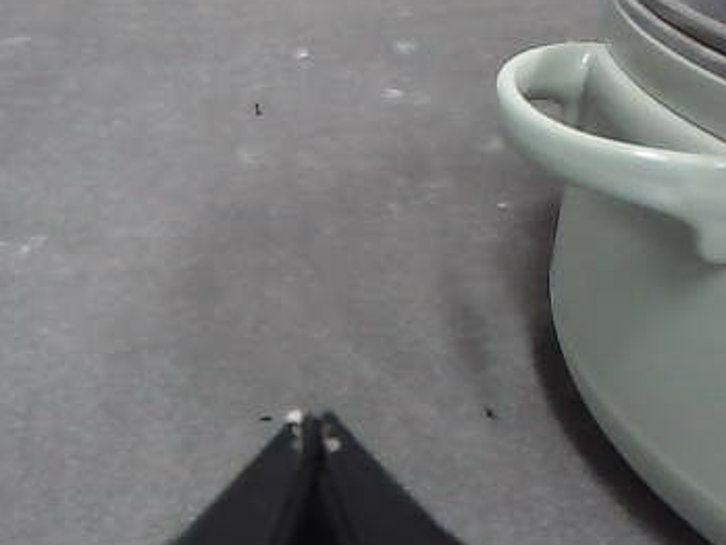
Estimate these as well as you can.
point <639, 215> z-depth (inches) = 9.0
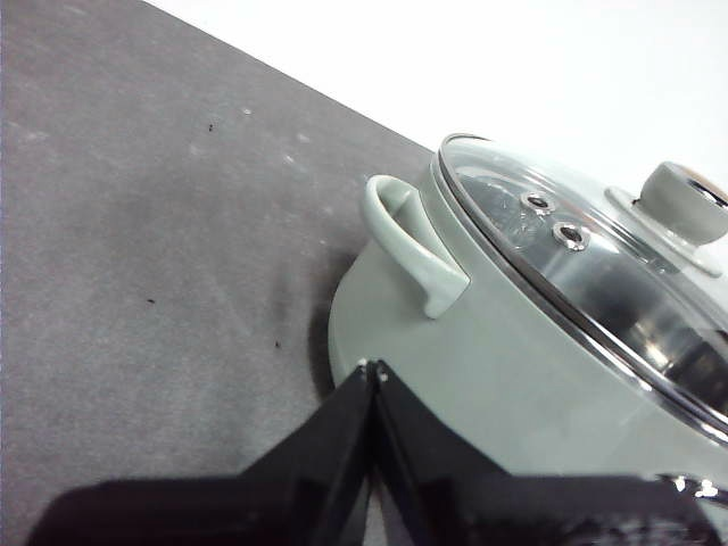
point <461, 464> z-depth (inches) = 3.2
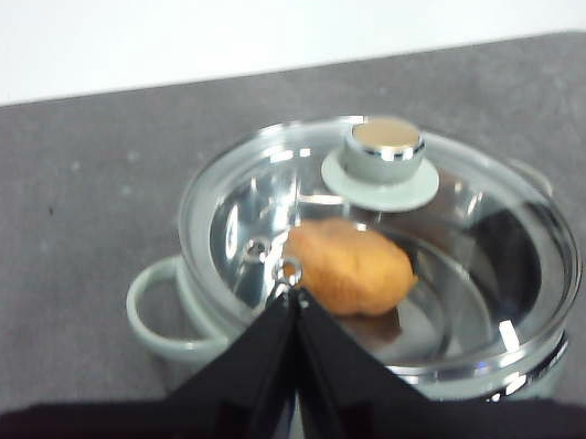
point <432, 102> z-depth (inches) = 29.5
